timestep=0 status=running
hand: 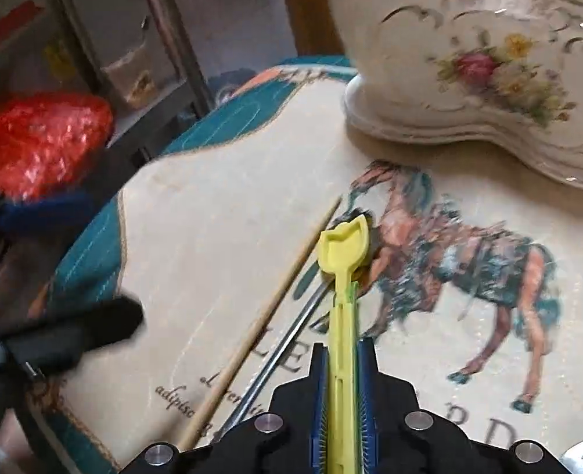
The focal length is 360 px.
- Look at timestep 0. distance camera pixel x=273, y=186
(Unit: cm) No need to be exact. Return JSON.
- {"answer_cm": 21}
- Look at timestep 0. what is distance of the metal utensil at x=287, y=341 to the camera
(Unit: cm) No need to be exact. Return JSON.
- {"answer_cm": 14}
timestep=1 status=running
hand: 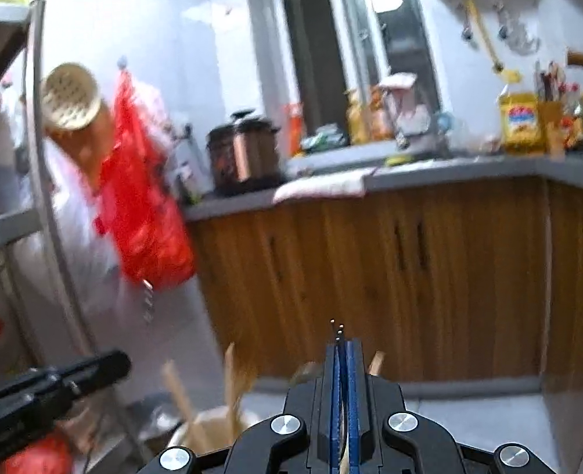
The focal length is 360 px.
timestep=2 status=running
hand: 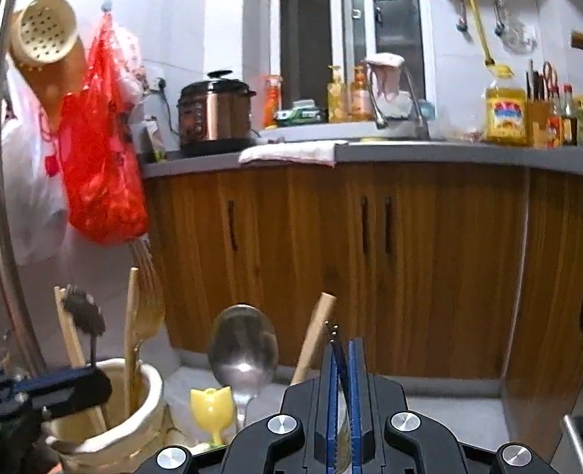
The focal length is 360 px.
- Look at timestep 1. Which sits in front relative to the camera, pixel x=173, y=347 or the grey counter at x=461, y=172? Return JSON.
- {"answer": "grey counter at x=461, y=172"}
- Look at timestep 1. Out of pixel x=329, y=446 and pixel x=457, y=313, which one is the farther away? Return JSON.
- {"answer": "pixel x=457, y=313"}
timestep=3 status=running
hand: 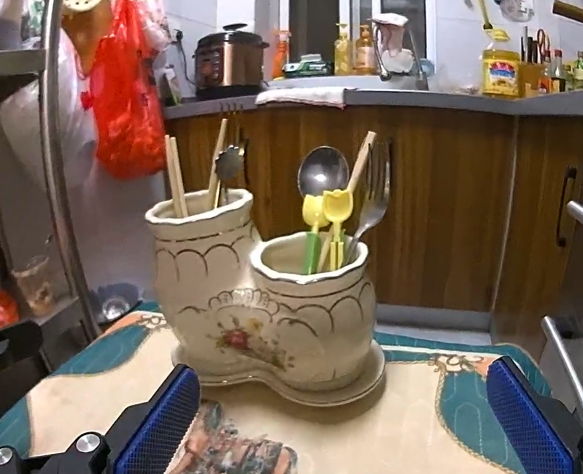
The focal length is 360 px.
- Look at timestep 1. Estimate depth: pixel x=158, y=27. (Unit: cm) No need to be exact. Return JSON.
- {"answer_cm": 120}
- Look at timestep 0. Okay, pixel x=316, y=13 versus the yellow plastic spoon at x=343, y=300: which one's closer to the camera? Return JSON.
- {"answer": "yellow plastic spoon at x=343, y=300"}
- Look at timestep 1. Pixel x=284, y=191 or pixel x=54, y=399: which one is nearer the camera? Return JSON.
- {"answer": "pixel x=54, y=399"}
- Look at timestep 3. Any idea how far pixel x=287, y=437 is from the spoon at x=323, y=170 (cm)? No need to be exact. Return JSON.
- {"answer_cm": 20}
